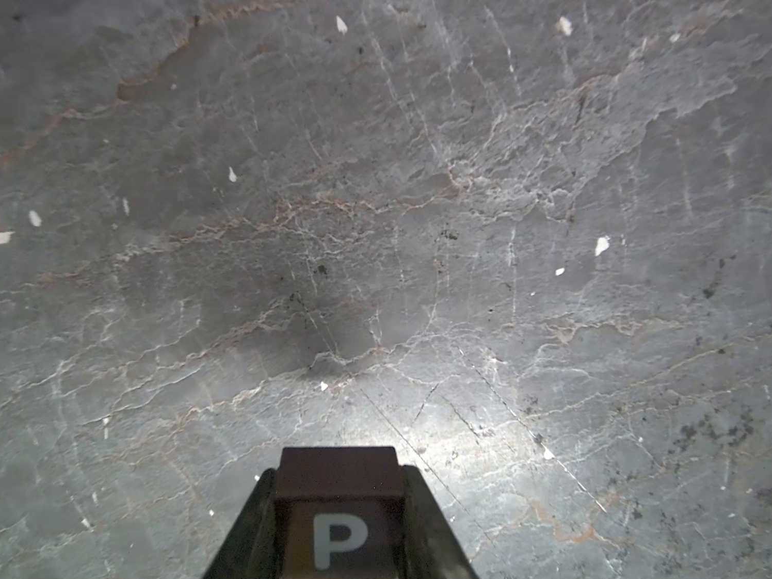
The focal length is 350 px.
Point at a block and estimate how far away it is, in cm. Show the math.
Position in the image: (337, 486)
Edges: (277, 514), (402, 513)
Size in pixels = √((402 - 277)² + (514 - 513)²) = 125 px
True size ≈ 2.8 cm
Depth = focal length · true size / size in pixels = 350 · 2.8 / 125 = 7.8 cm
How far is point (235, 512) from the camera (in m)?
0.14
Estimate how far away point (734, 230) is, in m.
0.12
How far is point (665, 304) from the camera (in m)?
0.12
